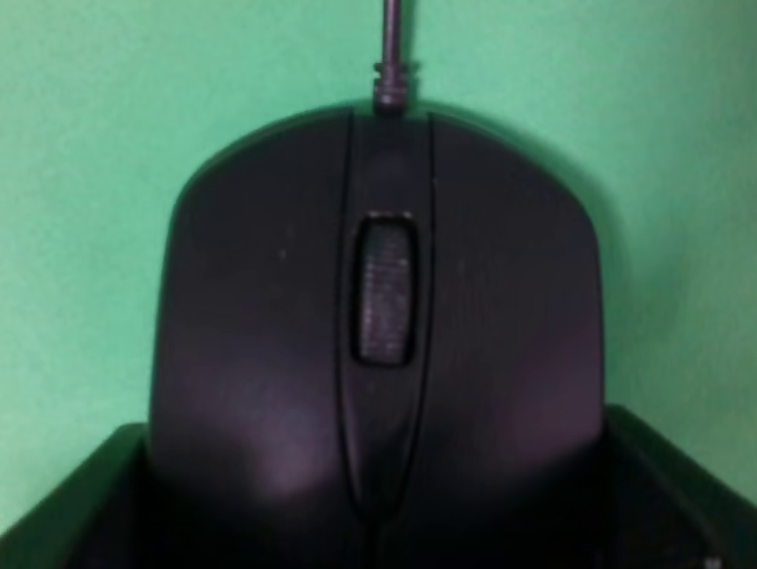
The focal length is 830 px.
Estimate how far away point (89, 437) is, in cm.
13.1
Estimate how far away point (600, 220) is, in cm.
12.7
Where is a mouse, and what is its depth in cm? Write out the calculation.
Location: (376, 393)
Edges: (159, 311), (600, 311)
Size in the image = 600 − 159 = 441 px
True size ≈ 5.7 cm
Distance from the camera = focal length × true size / size in the image = 830 × 5.7 / 441 = 10.7 cm
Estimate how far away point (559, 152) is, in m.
0.12
